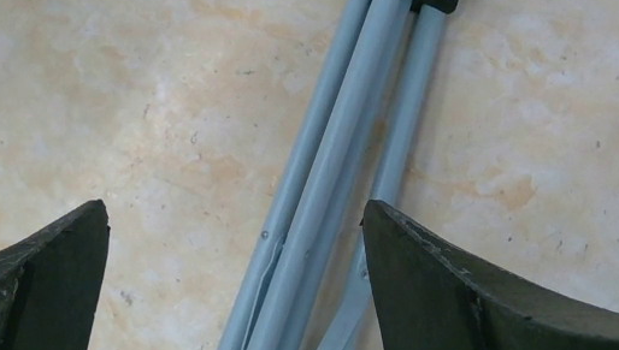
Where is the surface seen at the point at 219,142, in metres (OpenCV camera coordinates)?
(-0.056, -0.020, 0.315)

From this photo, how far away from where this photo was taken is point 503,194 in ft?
0.938

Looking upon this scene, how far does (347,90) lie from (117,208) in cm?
16.9

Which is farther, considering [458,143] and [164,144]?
[164,144]

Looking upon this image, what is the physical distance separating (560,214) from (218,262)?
185mm

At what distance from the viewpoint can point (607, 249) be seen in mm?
276

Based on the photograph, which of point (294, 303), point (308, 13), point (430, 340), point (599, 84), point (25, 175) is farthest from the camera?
point (25, 175)

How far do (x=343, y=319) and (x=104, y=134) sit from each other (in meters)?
0.191

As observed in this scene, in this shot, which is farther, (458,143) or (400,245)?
(458,143)

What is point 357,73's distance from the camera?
252 mm

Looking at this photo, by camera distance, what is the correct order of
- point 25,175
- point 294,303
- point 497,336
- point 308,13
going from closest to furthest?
point 497,336 < point 294,303 < point 308,13 < point 25,175

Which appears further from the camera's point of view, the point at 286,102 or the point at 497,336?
the point at 286,102

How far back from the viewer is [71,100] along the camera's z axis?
33.6cm

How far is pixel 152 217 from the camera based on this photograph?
318 mm

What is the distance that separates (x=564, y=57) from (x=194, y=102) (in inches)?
8.25

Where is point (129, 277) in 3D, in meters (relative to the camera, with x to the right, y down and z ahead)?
(-0.112, 0.064, 0.317)

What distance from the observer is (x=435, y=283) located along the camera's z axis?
0.325 feet

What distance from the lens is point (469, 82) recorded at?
29.4cm

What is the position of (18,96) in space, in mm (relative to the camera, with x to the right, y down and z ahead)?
(-206, -55, 344)

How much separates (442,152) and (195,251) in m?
0.153

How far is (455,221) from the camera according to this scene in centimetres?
28.9

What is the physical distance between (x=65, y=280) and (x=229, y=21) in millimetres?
246

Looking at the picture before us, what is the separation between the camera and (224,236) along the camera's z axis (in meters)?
0.309
